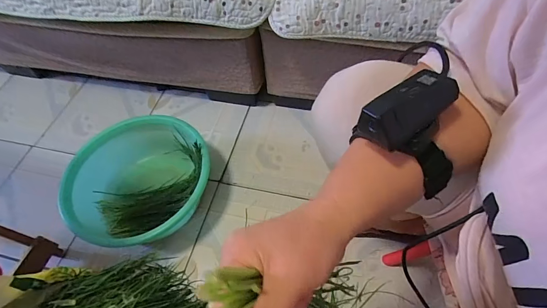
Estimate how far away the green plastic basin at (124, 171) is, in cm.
75.2
